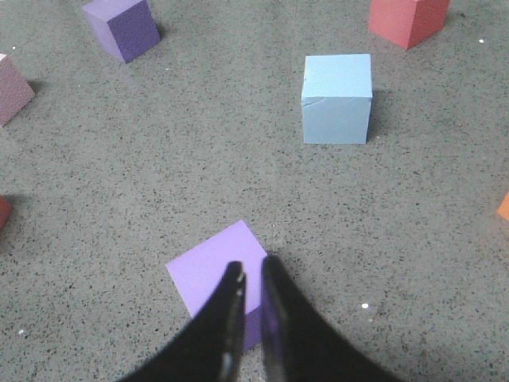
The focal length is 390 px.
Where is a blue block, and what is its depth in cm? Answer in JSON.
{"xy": [336, 87], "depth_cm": 34.7}
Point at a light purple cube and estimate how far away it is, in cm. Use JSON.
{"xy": [196, 270], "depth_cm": 25.8}
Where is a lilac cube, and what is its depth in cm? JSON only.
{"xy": [122, 24], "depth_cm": 48.2}
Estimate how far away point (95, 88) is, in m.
0.490
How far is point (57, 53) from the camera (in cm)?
54.9
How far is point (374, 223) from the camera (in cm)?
32.9
